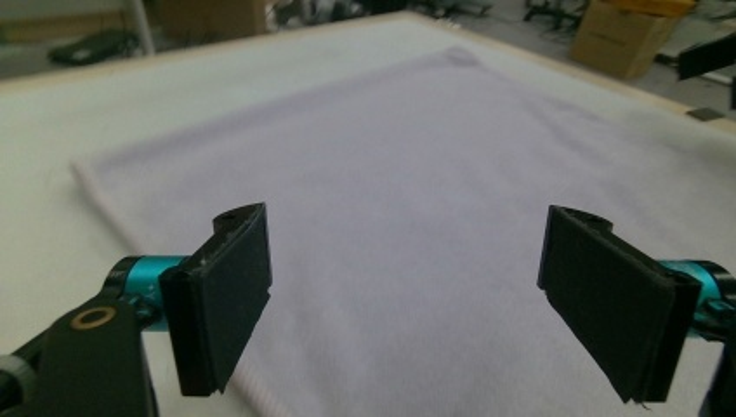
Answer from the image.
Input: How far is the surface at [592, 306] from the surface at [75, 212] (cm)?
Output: The actual distance between the surface at [592, 306] and the surface at [75, 212] is close to 23.5cm.
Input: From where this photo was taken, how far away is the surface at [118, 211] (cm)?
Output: The surface at [118, 211] is at a depth of 20.1cm.
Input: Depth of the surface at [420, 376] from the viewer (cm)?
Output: Looking through the camera, the surface at [420, 376] is about 15.0cm away.
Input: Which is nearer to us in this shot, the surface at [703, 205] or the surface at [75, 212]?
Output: Measured from the camera, the closer of the surface at [703, 205] and the surface at [75, 212] is the surface at [75, 212].
